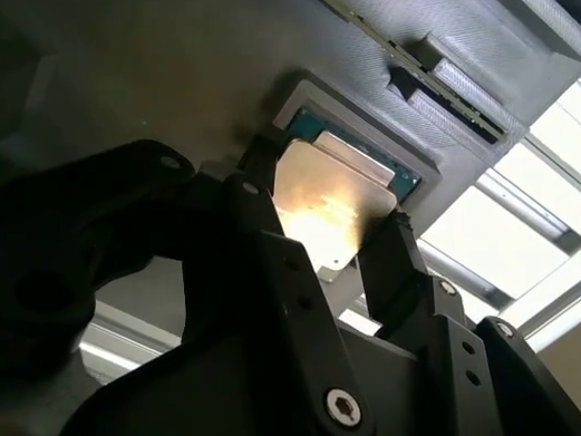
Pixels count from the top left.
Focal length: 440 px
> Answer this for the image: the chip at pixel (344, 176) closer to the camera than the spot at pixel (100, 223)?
no
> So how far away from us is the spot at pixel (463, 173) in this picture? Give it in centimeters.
15.6 cm
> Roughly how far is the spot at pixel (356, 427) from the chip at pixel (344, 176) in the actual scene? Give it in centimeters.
8.8 cm
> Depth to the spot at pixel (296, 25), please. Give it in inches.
5.2 in
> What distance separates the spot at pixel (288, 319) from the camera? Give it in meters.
0.073 m
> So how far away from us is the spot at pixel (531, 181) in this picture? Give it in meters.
0.166 m
